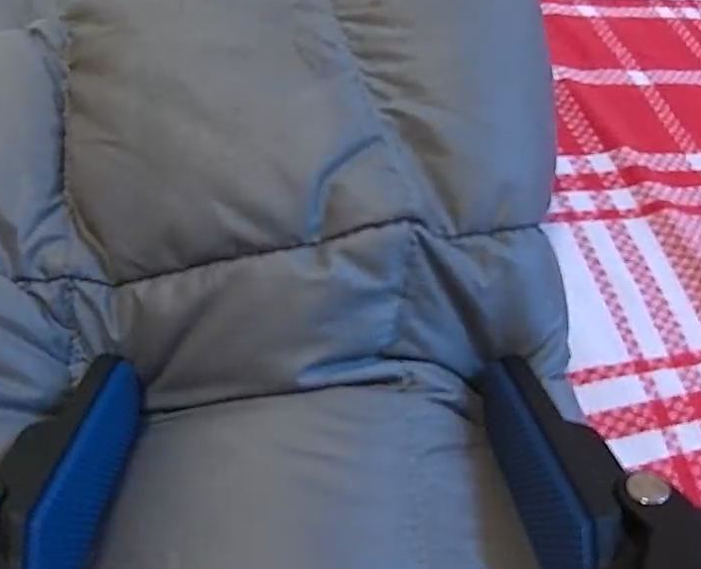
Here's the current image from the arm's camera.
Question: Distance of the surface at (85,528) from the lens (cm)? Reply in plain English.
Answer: 7.7 cm or so.

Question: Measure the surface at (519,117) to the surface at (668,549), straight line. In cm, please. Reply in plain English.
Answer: Somewhere around 8.3 cm.

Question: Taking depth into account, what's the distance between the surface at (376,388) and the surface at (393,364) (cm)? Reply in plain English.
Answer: Just about 0.5 cm.

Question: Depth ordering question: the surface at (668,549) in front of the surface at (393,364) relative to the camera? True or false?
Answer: true

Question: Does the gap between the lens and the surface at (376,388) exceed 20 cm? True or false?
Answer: false

